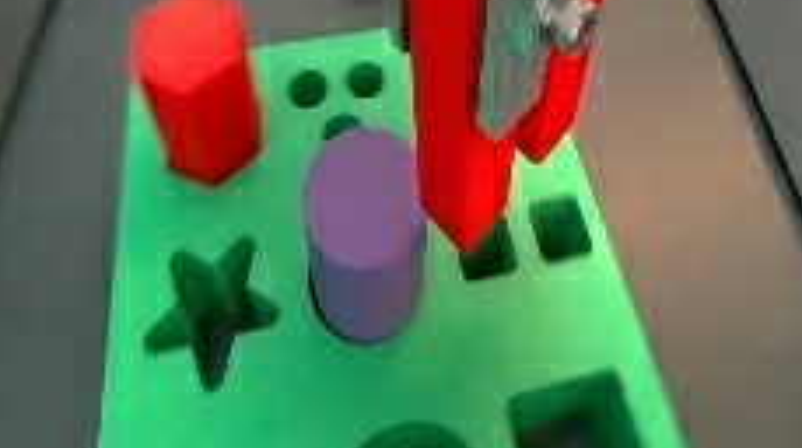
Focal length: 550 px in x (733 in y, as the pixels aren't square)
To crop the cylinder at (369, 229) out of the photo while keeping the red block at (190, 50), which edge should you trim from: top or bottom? bottom
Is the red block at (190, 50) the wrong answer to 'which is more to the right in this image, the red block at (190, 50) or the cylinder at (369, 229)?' yes
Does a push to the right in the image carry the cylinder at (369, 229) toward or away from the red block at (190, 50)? away from
